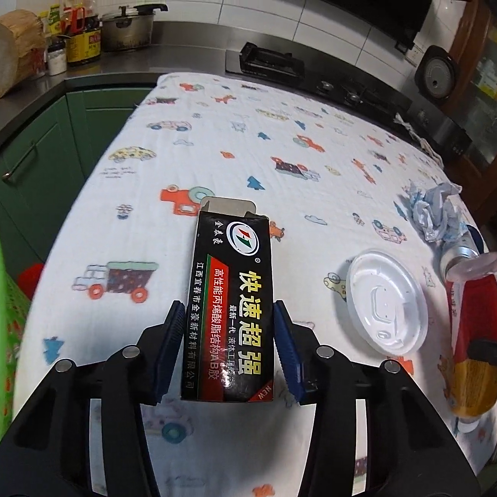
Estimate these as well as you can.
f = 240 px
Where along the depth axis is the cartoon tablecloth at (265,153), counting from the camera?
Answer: 251 mm
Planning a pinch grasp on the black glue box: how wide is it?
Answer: 43 mm
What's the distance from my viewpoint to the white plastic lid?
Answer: 167 mm
